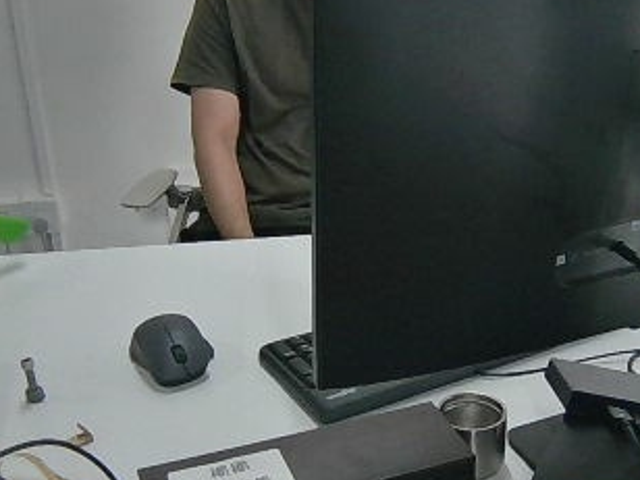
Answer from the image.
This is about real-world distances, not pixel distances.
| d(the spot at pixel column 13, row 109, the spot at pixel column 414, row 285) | 6ft. |
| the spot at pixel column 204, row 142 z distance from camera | 5ft. |
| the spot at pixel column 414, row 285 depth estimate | 2ft. |
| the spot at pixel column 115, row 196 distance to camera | 8ft. |
